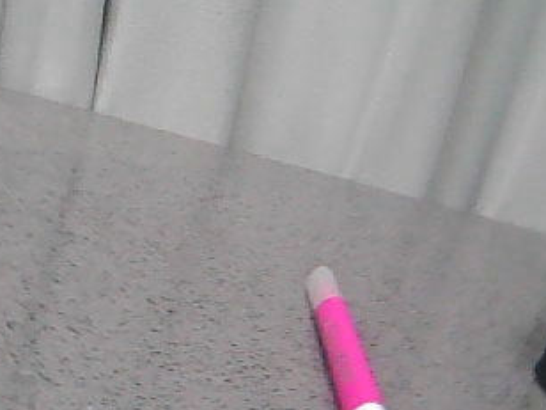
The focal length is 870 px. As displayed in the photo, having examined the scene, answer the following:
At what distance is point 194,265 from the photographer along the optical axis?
430 millimetres

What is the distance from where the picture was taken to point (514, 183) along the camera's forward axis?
67.8 centimetres

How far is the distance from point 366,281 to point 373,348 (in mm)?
82

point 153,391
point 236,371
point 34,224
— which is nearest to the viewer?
point 153,391

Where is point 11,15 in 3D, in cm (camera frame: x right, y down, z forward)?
(-18.8, -13.6, 63.6)

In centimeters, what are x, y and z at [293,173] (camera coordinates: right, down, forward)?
(1.5, -2.3, 64.3)

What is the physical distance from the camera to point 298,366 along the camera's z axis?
1.186 feet

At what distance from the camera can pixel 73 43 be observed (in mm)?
631

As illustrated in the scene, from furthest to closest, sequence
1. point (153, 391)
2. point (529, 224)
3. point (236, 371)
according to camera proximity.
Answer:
point (529, 224)
point (236, 371)
point (153, 391)

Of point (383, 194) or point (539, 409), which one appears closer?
point (539, 409)

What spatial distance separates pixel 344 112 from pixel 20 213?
1.000ft

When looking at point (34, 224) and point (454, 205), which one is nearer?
point (34, 224)

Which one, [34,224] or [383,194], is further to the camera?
[383,194]

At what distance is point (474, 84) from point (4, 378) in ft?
1.560

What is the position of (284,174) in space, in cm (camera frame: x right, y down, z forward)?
(0.8, -2.2, 63.1)

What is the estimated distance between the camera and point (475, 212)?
2.274 feet

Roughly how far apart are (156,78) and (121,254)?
25.3 centimetres

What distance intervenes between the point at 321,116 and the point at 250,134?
5.7 cm

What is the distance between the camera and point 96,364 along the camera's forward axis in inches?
12.49

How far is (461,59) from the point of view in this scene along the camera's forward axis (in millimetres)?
646

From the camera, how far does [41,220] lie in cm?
42.9

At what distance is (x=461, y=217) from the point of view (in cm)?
66.1

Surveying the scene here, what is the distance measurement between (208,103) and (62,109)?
10.5 centimetres
